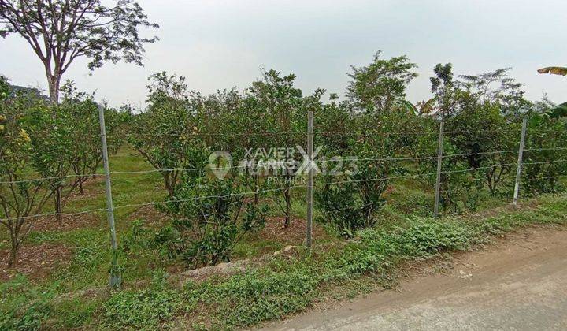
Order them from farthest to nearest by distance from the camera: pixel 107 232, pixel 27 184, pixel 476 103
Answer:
1. pixel 476 103
2. pixel 107 232
3. pixel 27 184

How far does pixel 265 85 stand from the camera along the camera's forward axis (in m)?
5.79

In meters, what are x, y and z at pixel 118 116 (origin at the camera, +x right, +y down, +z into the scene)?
(-4.34, -1.29, 7.70)

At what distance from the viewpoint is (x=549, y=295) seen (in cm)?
247

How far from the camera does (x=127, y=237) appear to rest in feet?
9.92

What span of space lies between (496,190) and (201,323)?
6.85 m

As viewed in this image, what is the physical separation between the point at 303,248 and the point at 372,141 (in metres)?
2.03

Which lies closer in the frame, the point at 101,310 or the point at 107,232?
the point at 101,310

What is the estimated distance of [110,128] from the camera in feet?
23.1

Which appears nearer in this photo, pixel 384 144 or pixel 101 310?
pixel 101 310

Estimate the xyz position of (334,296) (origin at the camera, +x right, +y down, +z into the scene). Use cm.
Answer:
(43, 110, 246)

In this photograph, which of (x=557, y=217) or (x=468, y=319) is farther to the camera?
(x=557, y=217)

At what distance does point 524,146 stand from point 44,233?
9.05 meters

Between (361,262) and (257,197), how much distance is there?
3.31m

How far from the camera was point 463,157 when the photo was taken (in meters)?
5.92

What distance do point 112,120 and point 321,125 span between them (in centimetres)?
516

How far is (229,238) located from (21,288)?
190 centimetres

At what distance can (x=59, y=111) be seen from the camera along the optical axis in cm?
504

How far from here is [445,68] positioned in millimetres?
25500

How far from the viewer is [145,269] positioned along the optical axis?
3.60 metres

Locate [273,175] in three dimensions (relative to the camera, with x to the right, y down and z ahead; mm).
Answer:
(-170, 170, 5062)

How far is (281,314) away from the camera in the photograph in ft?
7.30

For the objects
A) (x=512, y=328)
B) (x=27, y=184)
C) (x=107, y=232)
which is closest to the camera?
(x=512, y=328)
